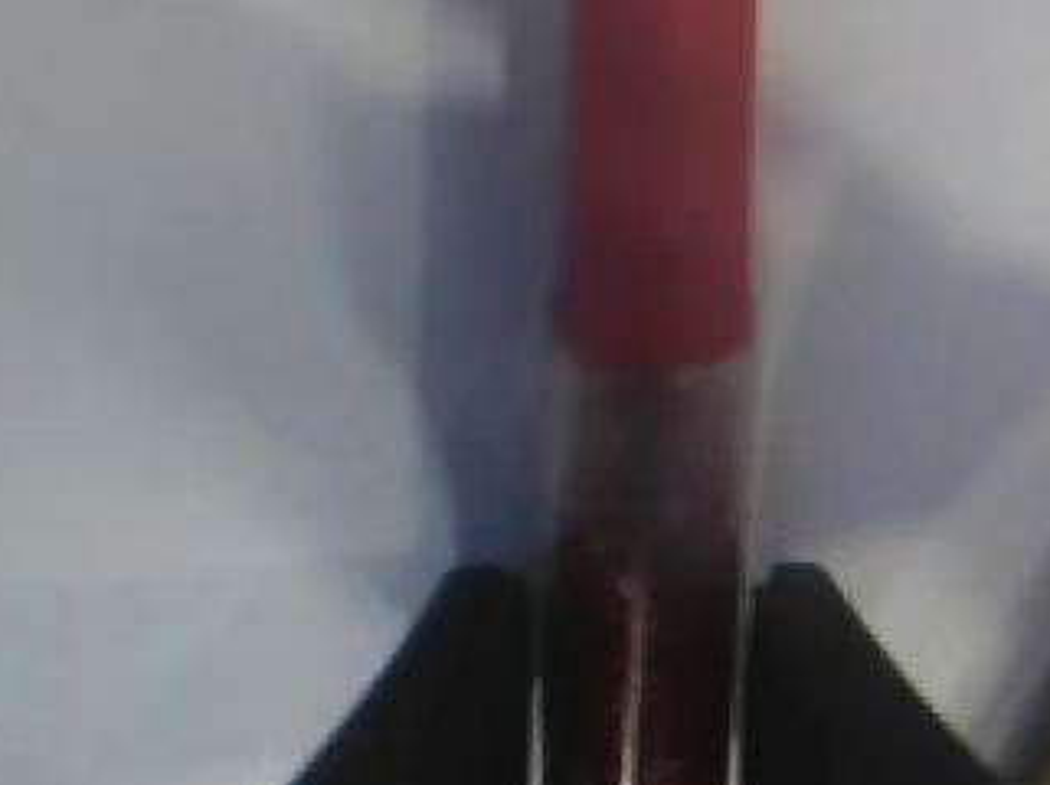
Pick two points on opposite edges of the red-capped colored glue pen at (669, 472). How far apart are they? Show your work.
True span ≈ 1.3 cm
Edges: (558, 468), (741, 475)
Span in pixels = sqrt((741 - 558)^2 + (475 - 468)^2) = 183 px
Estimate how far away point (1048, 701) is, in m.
0.13
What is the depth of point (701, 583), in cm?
11.1
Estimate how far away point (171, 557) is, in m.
0.12
